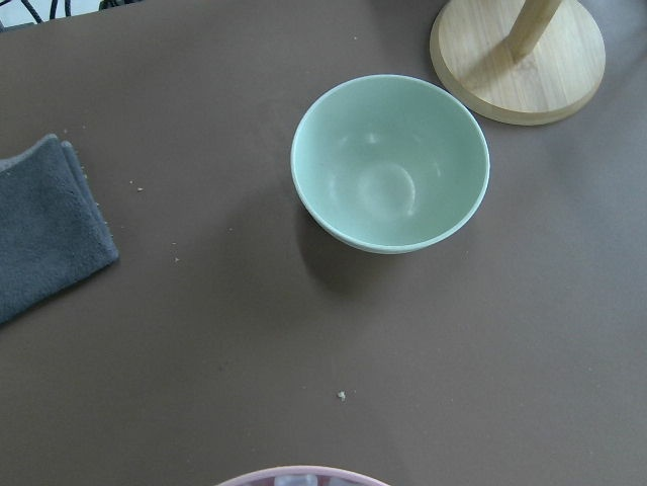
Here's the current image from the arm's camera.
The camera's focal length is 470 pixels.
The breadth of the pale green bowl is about 0.133 m.
